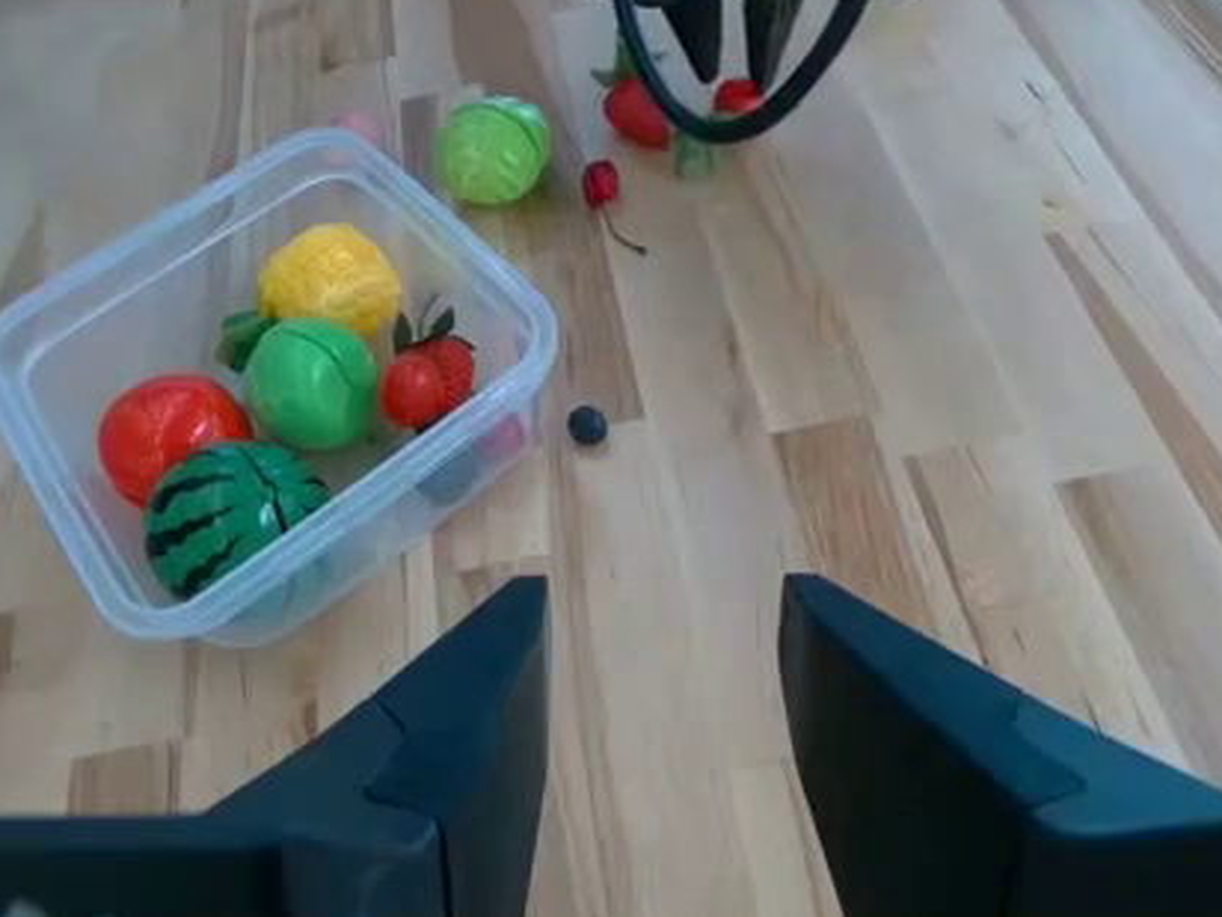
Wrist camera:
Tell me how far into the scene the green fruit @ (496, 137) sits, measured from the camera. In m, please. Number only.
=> 0.449
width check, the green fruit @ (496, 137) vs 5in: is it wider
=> no
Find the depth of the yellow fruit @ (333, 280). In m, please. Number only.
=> 0.391
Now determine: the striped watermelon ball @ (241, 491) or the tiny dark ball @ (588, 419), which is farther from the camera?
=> tiny dark ball
